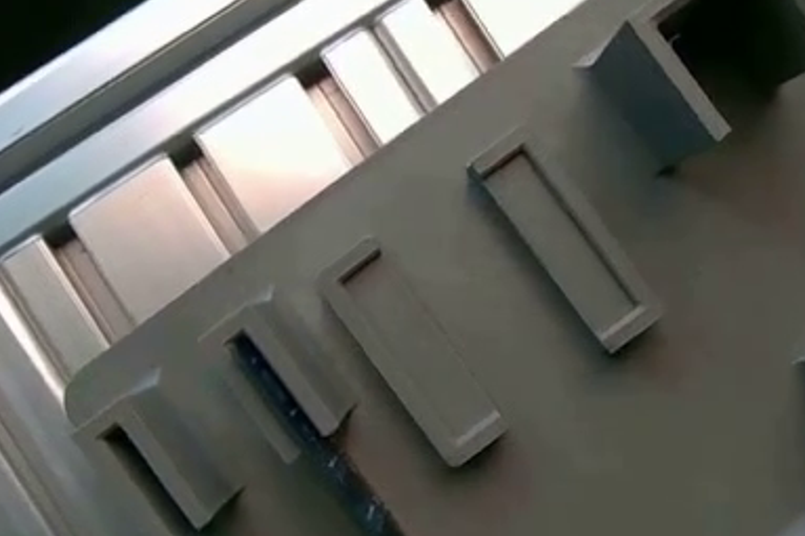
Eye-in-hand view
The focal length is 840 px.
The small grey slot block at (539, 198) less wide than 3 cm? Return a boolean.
true

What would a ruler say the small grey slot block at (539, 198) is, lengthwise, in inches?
That's around 2.2 in.

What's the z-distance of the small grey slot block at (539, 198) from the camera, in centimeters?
Maybe 20.3 cm.

